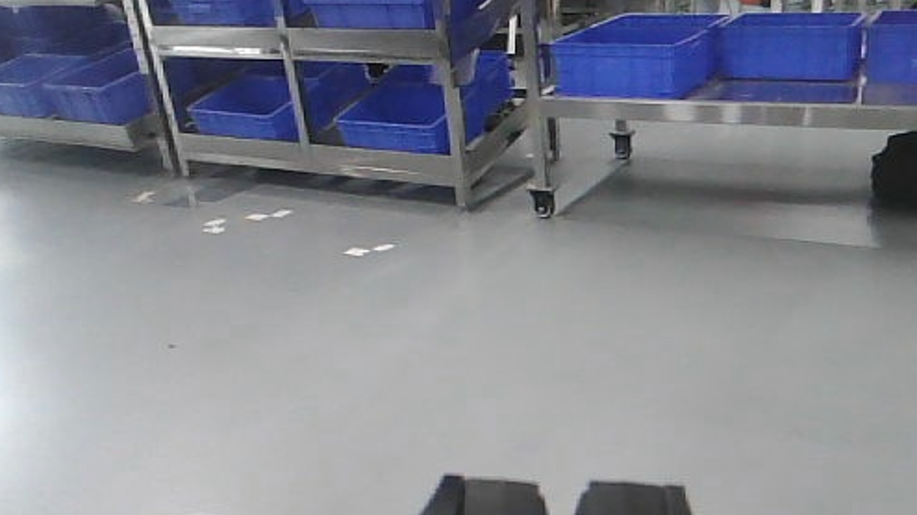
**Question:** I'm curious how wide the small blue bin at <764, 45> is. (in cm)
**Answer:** Just about 20.1 cm.

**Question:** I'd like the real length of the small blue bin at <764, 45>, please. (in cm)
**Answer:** Roughly 40.7 cm.

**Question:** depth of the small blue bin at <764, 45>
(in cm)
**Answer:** Maybe 279.3 cm.

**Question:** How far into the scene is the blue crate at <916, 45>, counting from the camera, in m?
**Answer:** I'd estimate 2.631 m.

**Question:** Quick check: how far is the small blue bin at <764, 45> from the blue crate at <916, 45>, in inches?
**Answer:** About 16.8 in.

